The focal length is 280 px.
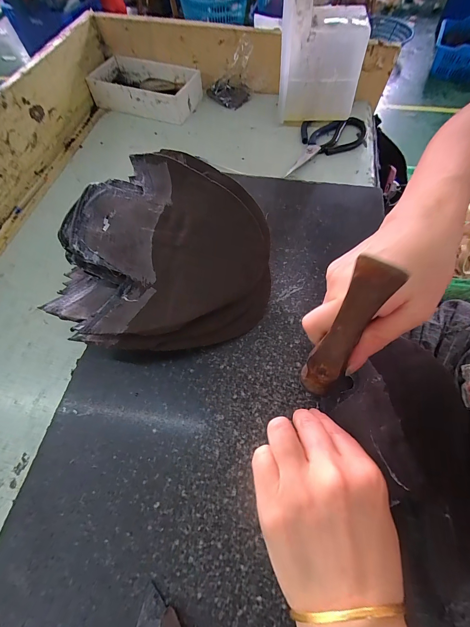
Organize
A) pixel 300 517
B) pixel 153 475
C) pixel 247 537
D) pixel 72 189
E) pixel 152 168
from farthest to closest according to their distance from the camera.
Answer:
pixel 72 189, pixel 152 168, pixel 153 475, pixel 247 537, pixel 300 517

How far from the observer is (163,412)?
0.249 meters

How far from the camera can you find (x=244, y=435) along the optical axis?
239mm

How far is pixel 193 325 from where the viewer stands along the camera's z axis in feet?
0.835

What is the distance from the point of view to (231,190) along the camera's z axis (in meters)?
0.291

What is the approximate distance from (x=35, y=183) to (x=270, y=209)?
0.376 m

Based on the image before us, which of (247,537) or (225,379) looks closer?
(247,537)

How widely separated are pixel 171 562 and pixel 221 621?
1.87 inches

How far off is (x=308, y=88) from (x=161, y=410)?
524mm

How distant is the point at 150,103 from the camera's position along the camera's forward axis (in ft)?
1.609

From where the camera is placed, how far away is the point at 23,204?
16.60 inches

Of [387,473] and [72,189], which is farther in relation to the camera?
[72,189]

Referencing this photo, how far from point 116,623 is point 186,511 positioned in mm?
74

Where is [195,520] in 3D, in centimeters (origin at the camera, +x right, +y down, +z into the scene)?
(-3.0, 15.7, 21.2)

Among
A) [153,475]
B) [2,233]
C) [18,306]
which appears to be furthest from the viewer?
[2,233]

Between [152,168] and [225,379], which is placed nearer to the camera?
[225,379]

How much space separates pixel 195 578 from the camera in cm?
19.6

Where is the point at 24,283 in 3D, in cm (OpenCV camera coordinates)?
(-26.7, -3.9, 35.5)

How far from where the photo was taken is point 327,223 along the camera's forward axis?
0.348 m

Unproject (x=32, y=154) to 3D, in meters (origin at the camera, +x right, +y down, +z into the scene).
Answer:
(-0.310, -0.243, 0.427)

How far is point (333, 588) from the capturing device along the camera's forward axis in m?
0.136

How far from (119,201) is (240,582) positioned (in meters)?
0.323

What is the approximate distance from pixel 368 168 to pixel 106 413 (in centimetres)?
49.7
